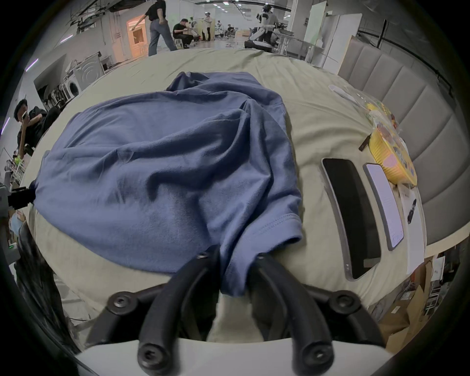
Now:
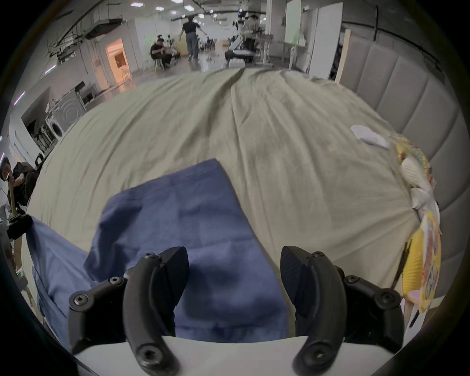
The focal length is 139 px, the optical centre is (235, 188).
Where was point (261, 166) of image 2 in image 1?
[270, 78]
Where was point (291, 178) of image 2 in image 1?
[284, 83]
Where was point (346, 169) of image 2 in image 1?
[316, 91]
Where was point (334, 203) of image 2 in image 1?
[306, 93]
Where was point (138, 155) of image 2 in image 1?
[203, 68]
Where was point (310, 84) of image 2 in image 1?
[310, 67]
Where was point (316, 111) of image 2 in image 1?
[305, 75]
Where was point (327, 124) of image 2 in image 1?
[310, 79]
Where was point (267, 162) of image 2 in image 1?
[273, 78]
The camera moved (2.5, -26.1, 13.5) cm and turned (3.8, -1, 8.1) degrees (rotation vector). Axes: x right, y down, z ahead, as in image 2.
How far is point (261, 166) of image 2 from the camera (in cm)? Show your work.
Match in image 1: (270, 78)
Lens distortion: too large to triangulate
Depth by eye ≈ 17.4 cm
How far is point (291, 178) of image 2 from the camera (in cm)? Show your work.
Match in image 1: (284, 83)
Lens distortion: too large to triangulate
Depth by eye ≈ 16.5 cm
